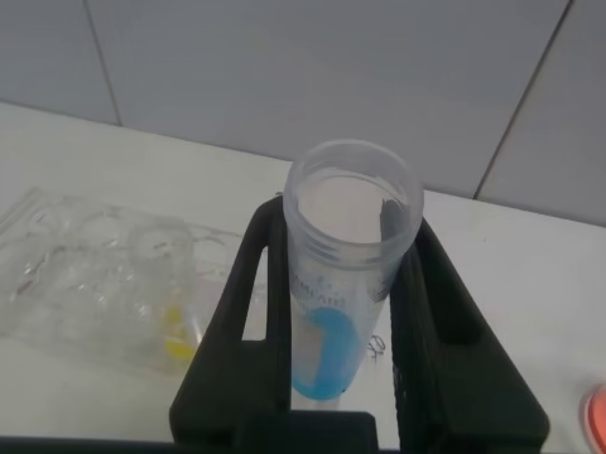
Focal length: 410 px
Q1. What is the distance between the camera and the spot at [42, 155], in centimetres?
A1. Estimated at 44.2 centimetres.

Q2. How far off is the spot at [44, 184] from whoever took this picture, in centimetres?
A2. Somewhere near 41.1 centimetres.

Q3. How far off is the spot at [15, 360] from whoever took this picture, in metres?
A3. 0.279 metres, roughly.

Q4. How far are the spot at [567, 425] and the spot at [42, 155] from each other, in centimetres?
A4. Somewhere around 53.2 centimetres.

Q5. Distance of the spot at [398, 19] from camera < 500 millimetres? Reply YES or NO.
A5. YES

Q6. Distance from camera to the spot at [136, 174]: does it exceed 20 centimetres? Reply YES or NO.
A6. YES

